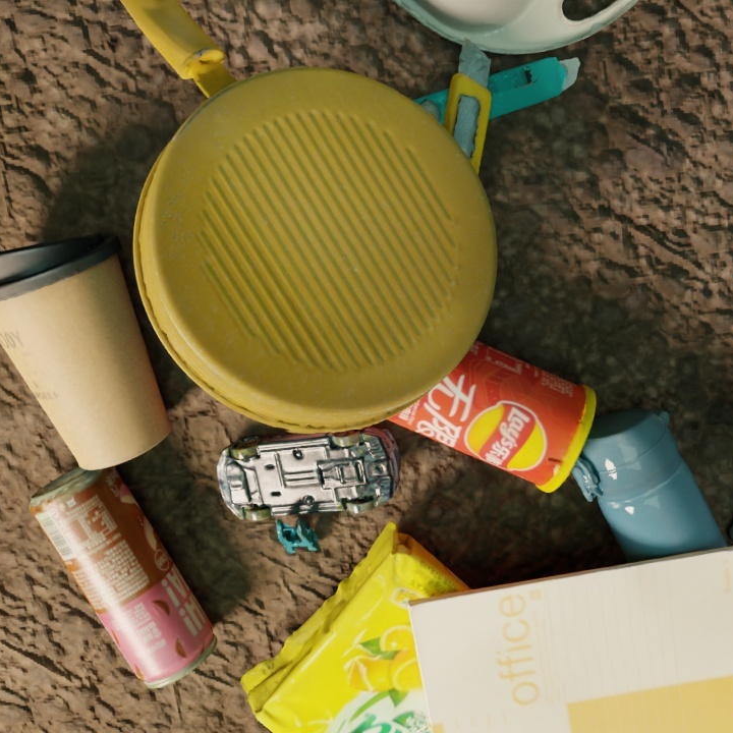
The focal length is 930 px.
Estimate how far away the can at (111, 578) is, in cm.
61.1
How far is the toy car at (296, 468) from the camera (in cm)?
60.8
